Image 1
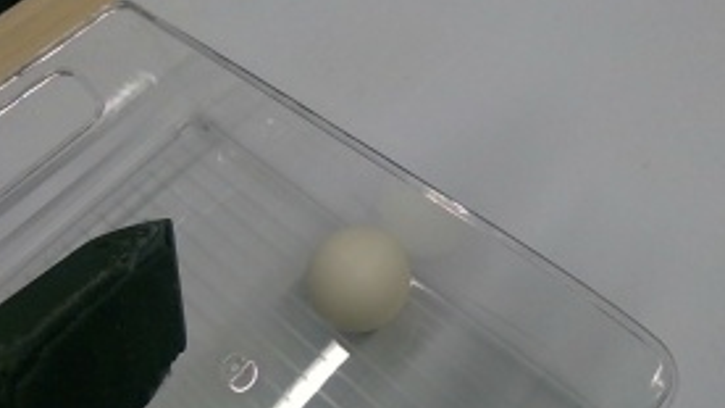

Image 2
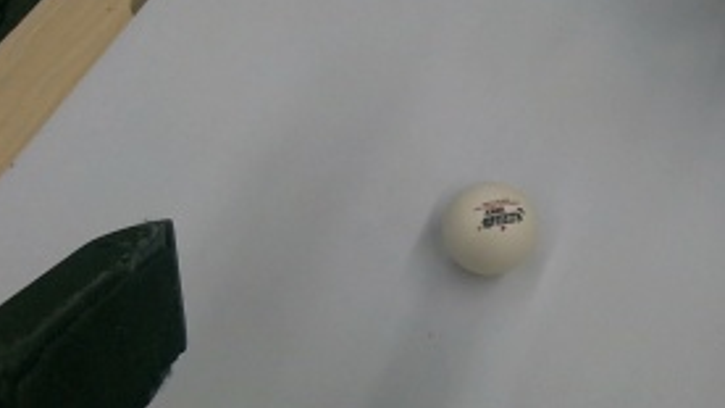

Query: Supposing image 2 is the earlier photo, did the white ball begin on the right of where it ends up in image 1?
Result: Yes.
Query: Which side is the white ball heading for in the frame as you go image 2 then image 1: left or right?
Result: Left.
